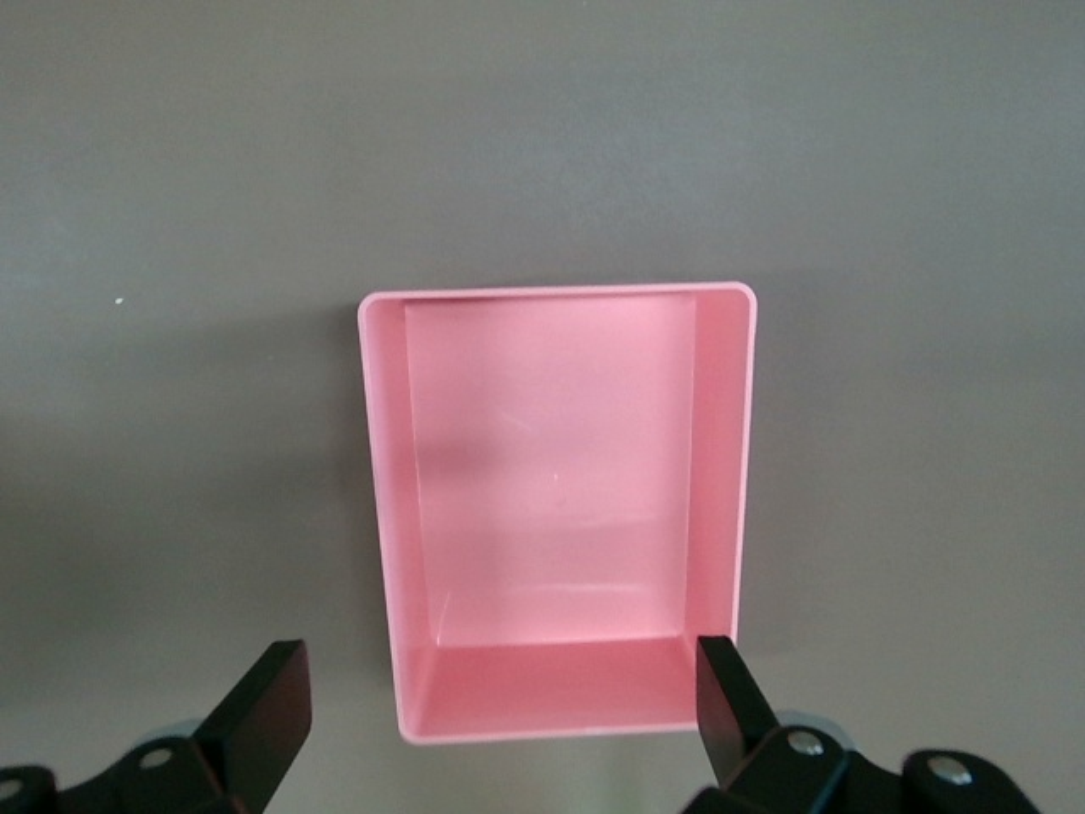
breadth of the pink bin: 24cm
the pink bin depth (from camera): 53cm
